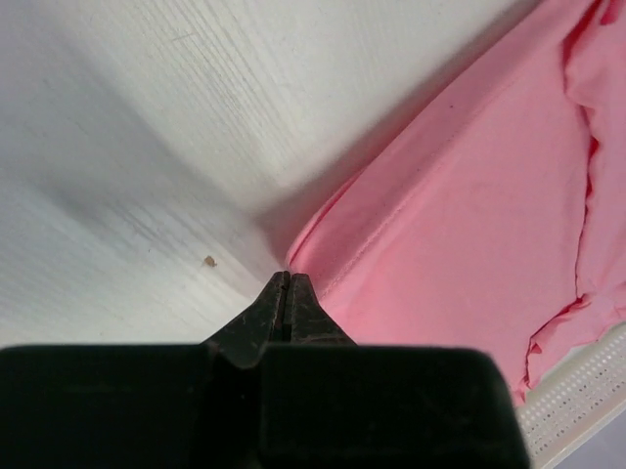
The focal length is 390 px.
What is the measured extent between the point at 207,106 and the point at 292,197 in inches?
2.16

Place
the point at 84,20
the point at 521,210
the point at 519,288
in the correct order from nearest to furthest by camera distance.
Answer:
the point at 84,20 → the point at 521,210 → the point at 519,288

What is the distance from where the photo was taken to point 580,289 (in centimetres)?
36.4

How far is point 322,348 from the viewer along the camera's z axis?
0.113ft

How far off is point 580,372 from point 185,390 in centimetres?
83.9

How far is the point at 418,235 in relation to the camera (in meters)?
0.22

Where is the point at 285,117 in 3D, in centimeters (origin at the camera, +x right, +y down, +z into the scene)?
(-0.8, -4.5, 14.3)

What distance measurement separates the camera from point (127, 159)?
0.13m

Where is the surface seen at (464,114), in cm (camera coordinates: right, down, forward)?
(7.3, -5.7, 17.6)

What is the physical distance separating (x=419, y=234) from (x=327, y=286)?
0.06 meters

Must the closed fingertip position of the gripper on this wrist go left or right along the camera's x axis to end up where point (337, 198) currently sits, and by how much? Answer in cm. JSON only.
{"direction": "right", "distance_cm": 2.0}

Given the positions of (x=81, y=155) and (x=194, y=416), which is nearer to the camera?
(x=194, y=416)

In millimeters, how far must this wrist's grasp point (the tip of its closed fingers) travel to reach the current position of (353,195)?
57

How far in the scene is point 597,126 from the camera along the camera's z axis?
227 millimetres

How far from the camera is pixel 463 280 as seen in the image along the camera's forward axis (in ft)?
0.89

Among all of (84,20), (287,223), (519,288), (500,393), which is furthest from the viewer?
(519,288)

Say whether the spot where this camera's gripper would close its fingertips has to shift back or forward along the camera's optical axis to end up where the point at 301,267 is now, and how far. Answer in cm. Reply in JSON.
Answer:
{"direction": "forward", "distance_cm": 4.1}

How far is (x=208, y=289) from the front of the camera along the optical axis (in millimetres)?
176

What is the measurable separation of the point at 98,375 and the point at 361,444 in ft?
0.07

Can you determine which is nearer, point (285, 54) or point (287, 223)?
point (285, 54)

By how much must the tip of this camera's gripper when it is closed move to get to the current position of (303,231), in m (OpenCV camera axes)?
(0.004, -0.020, 0.030)

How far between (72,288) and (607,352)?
839 mm

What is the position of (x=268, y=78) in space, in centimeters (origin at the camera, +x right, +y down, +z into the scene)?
(-1.3, -5.5, 13.1)

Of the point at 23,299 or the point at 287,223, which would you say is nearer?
the point at 23,299

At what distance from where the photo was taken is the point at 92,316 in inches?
6.11

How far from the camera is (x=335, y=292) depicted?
0.21 meters

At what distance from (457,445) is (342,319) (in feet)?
0.67
